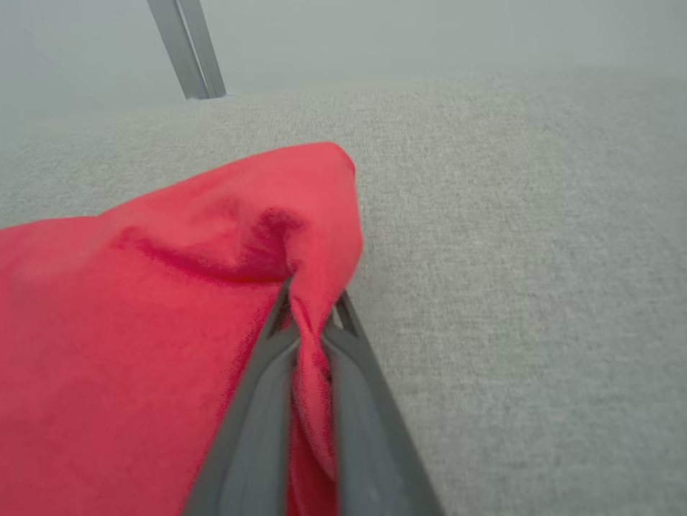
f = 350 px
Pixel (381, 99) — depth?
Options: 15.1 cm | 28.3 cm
28.3 cm
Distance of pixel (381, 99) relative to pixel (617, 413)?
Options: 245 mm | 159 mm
245 mm
